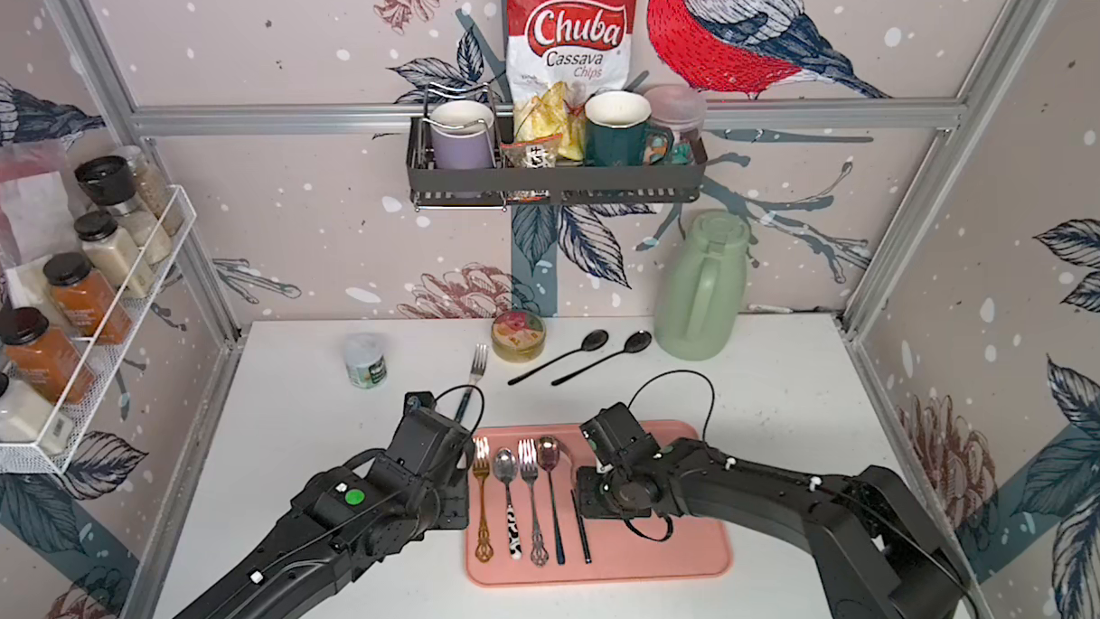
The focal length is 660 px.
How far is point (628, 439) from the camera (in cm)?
76.7
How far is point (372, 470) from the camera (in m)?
0.593
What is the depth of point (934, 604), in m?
0.501
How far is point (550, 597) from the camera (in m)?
0.900
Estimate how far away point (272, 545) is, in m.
0.500
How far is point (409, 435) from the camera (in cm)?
58.8
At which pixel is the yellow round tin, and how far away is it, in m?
(518, 336), 1.170 m
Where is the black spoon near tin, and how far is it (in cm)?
(597, 338), 120.3 cm
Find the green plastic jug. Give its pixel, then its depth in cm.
(699, 303), 102.2 cm
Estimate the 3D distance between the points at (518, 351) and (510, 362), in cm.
4.0
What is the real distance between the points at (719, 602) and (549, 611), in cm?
23.8
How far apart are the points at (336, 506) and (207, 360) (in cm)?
83.9
